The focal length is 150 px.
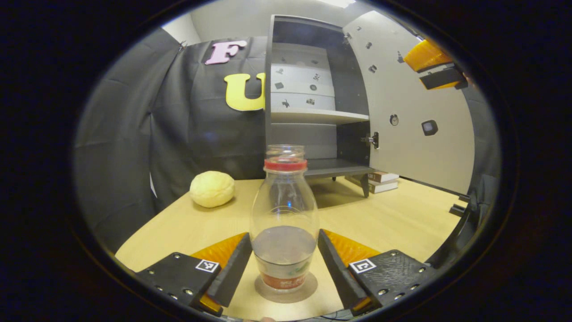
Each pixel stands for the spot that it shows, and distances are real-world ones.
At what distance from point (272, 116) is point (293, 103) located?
0.906 feet

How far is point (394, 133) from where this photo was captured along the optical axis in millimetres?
331

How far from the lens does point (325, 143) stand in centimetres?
70.3

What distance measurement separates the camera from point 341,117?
0.461m

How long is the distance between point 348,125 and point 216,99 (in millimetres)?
743

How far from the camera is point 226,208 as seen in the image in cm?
46.0

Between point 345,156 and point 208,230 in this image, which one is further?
point 345,156

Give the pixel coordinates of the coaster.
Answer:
(286, 292)

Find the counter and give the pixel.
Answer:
(401,219)

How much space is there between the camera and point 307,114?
16.65 inches

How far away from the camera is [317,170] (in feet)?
1.509

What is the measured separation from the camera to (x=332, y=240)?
115 millimetres

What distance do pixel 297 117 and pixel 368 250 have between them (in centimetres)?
48.6

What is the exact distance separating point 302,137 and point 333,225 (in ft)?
1.551

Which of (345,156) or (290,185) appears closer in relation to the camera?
(290,185)

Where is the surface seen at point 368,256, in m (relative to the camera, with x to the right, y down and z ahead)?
(0.067, 0.085, 0.077)

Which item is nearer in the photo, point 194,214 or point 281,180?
point 281,180

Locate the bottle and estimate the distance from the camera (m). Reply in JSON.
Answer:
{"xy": [284, 214], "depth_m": 0.108}

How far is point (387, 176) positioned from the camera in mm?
532

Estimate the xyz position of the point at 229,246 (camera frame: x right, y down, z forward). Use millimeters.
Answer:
(-52, 87, 105)
